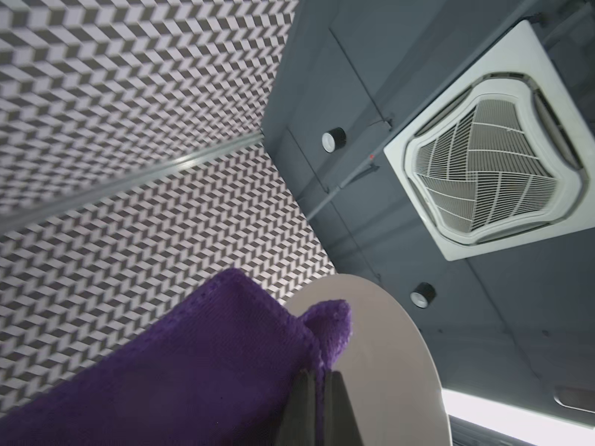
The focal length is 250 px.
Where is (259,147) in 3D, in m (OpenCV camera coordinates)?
(-0.138, -0.258, 0.925)

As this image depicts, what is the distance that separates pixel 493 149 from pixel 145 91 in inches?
51.30

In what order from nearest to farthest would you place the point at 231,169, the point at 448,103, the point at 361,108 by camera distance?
the point at 231,169, the point at 448,103, the point at 361,108

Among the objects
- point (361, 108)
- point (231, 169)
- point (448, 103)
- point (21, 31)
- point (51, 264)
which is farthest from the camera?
point (361, 108)

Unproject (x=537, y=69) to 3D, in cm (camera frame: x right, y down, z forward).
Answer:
(87.1, -52.5, 94.0)

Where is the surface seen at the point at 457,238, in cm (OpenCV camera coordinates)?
(85.7, 7.7, 135.2)

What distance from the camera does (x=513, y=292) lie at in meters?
1.516

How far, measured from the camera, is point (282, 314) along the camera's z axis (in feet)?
0.325

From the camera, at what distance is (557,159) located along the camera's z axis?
0.950m

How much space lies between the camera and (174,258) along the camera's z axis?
2.436ft

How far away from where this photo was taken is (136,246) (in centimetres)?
71.5

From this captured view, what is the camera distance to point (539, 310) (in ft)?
4.730

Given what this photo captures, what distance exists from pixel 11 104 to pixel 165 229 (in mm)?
417

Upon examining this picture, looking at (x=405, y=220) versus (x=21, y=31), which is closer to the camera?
(x=21, y=31)

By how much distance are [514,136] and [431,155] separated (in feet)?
1.117

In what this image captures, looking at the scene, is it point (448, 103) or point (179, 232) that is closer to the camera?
point (179, 232)

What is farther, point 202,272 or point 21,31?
point 202,272

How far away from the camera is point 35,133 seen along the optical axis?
44.7cm

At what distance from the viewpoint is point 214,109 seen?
2.343 ft

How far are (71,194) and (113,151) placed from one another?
6.68 inches

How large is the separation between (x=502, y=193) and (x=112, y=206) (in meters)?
1.510

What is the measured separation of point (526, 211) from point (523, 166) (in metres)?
0.184

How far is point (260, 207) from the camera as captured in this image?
867 millimetres
